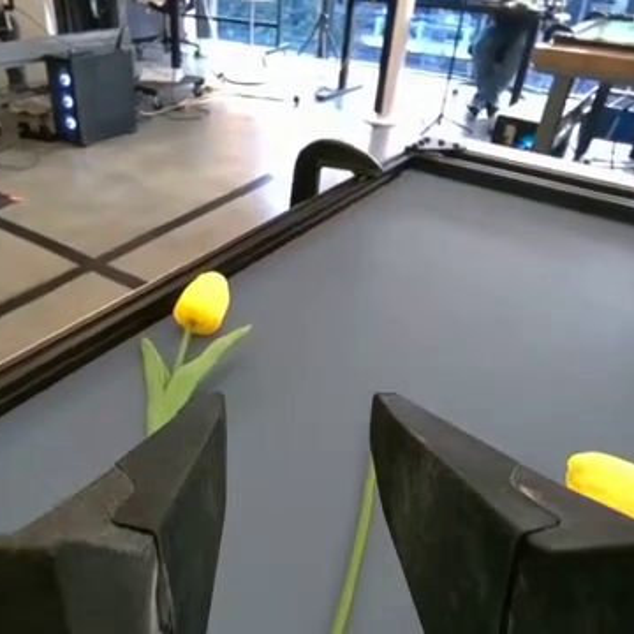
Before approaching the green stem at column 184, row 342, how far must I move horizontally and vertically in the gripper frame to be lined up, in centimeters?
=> 5.3 cm to the left / 8.8 cm down
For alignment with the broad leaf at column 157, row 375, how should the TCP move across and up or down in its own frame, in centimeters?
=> 6.6 cm to the left / 9.7 cm down
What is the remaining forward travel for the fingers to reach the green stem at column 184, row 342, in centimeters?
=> ~25.9 cm
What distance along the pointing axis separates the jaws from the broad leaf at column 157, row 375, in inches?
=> ~8.8 in
